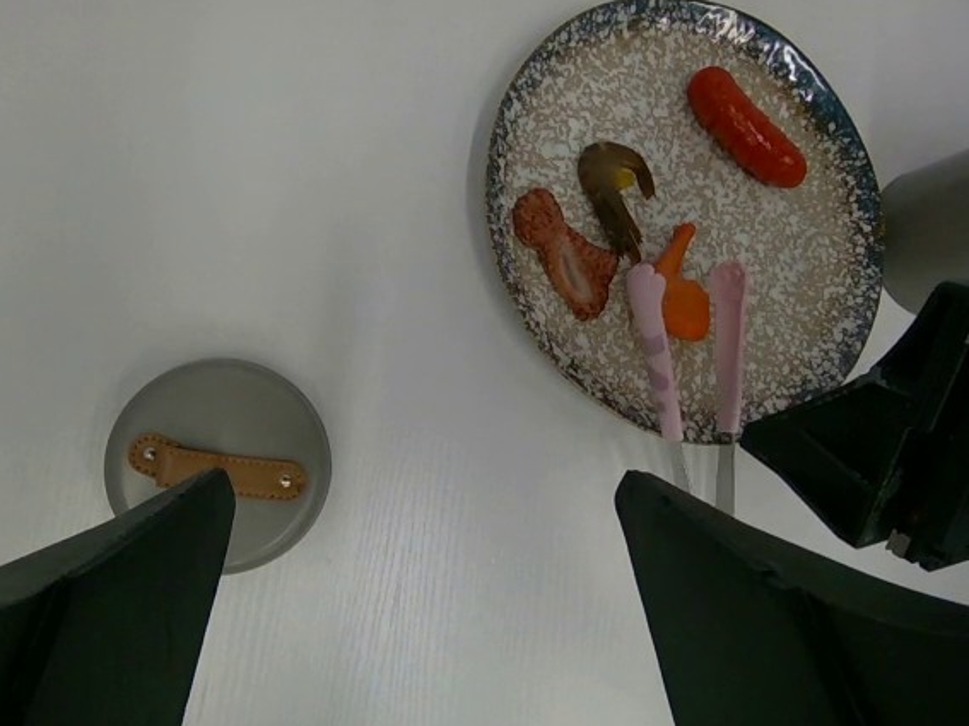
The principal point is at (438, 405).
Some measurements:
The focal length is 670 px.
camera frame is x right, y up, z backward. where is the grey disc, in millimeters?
(-104, -1, -323)
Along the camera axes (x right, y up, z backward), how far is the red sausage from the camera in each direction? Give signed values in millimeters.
(195, 156, -399)
